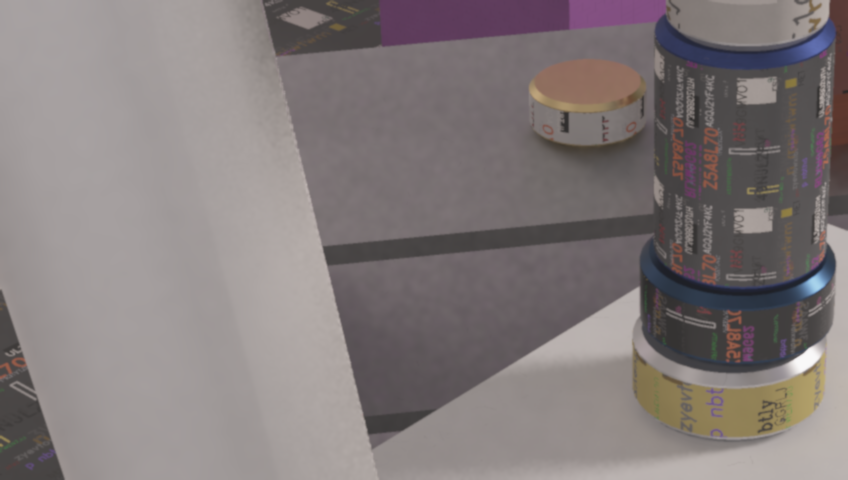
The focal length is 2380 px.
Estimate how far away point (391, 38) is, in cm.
354.1
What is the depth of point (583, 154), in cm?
170.0
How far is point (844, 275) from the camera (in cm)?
115.1
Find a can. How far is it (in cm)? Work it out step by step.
Pixel: (741, 159)
Edge pixels: (654, 151), (829, 155)
Apparent span = √((829 − 654)² + (155 − 151)²) = 175 px
Real span ≈ 7.2 cm
Distance = focal length × real span / apparent span = 2380 × 7.2 / 175 = 97.9 cm
